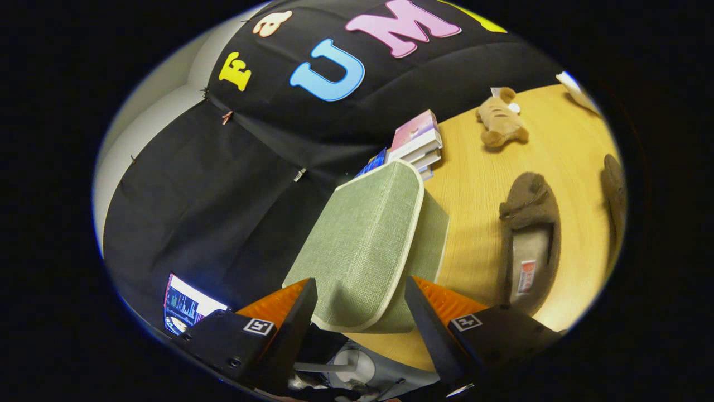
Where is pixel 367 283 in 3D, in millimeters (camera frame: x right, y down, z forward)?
(6, 85, 166)

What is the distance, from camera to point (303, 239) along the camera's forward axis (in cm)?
101.4

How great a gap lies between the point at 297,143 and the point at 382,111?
1.930ft

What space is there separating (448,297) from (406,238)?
112 millimetres

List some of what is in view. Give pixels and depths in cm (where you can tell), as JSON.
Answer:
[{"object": "brown fuzzy shoe", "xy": [530, 234]}, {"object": "wooden table", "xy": [474, 167], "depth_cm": 36.7}, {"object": "lit screen", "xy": [186, 305]}, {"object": "tan plush toy", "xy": [502, 120], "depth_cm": 27.5}, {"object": "green fabric storage box", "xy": [434, 237], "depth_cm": 29.6}]

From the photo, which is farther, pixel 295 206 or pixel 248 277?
pixel 295 206

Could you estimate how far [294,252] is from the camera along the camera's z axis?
3.156 feet

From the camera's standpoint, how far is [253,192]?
0.919 metres

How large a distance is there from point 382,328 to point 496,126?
18.82 inches

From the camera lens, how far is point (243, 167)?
91.0 centimetres

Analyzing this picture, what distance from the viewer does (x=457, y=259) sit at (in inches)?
11.12

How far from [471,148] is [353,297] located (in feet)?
1.570

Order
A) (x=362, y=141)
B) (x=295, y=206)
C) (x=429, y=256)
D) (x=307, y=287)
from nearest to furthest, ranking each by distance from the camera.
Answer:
1. (x=307, y=287)
2. (x=429, y=256)
3. (x=362, y=141)
4. (x=295, y=206)

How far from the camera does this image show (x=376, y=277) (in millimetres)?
172

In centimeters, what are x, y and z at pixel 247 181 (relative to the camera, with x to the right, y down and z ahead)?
(-67.1, -18.0, 91.0)

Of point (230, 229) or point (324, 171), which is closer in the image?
point (230, 229)

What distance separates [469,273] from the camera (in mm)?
247

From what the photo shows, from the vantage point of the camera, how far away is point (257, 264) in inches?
32.57
